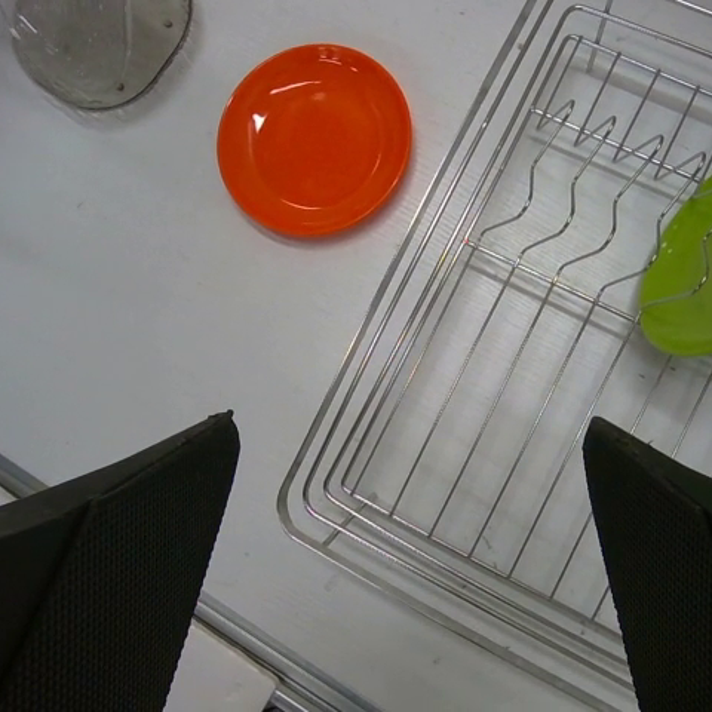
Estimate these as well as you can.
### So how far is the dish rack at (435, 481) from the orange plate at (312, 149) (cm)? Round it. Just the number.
27

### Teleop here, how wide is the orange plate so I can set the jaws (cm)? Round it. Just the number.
15

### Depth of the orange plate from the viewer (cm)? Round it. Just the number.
45

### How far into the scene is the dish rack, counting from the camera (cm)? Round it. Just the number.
42

